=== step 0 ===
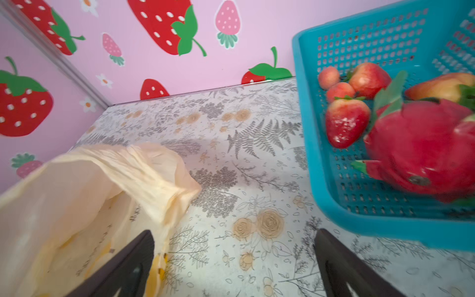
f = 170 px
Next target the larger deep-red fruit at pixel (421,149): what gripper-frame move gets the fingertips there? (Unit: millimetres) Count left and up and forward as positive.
(-176, 14, 72)

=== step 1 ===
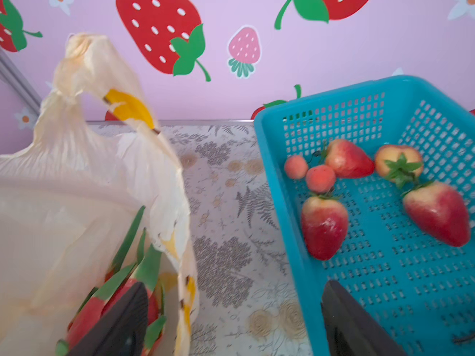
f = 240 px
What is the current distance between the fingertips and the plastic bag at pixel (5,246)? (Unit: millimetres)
240

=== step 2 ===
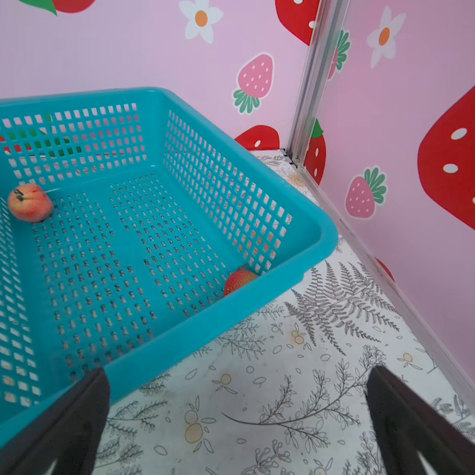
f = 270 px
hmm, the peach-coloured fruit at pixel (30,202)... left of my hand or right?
left

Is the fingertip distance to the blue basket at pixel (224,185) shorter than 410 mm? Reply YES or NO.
YES

